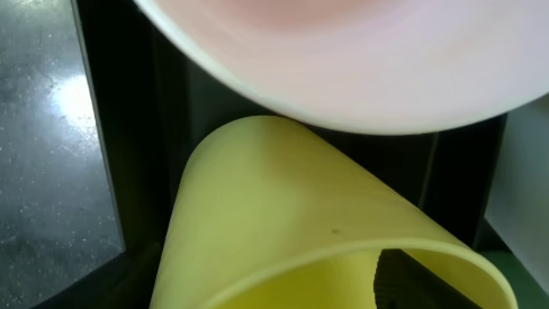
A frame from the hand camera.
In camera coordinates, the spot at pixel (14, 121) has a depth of 12.2 centimetres.
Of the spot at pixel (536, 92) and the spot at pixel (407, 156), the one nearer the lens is the spot at pixel (536, 92).
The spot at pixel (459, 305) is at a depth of 6.8 centimetres.
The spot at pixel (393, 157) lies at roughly 15.2 centimetres from the camera.
